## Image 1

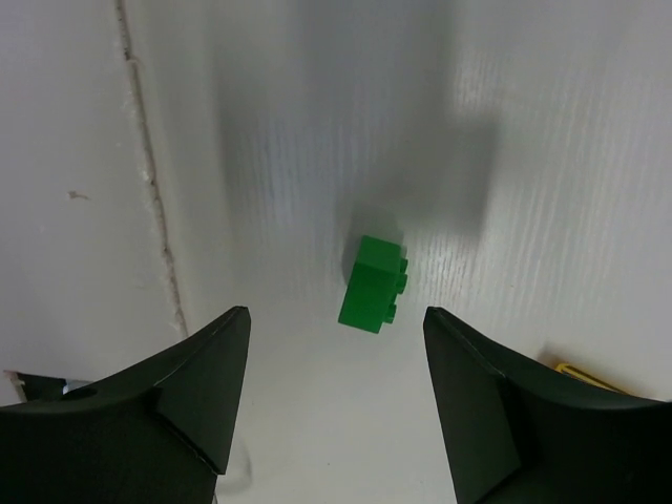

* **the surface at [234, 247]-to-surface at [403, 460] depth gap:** 4.0 cm.
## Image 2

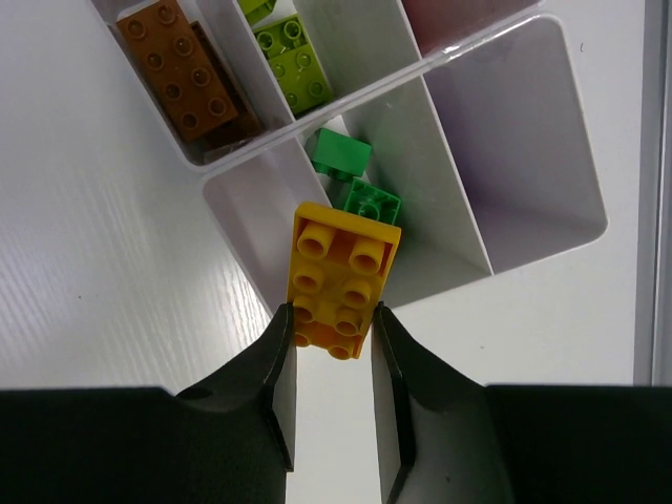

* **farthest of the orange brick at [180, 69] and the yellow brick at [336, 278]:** The orange brick.
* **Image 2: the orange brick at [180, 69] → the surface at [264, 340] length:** 16.6 cm.
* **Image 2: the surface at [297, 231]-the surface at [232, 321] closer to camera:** The surface at [297, 231].
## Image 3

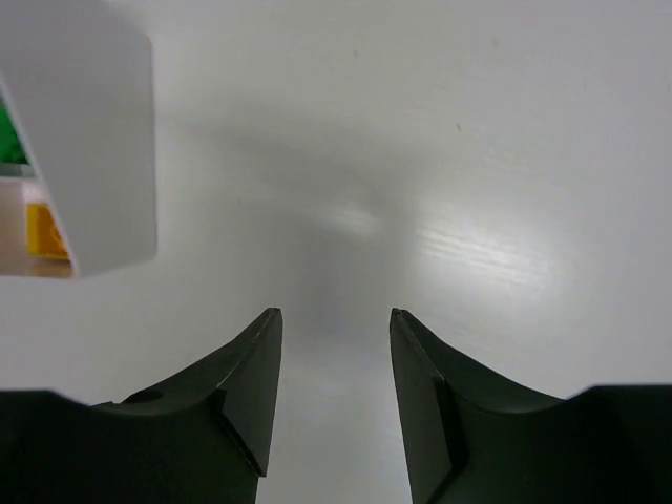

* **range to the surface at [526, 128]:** 24.1 cm.
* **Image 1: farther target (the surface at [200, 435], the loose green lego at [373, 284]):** The loose green lego at [373, 284].
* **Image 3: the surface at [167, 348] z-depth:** 27.5 cm.
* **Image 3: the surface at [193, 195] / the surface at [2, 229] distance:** 12.5 cm.
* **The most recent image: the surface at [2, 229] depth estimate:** 26.2 cm.
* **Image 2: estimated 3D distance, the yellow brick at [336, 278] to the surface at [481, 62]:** 12.6 cm.
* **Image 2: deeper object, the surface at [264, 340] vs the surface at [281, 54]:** The surface at [281, 54].
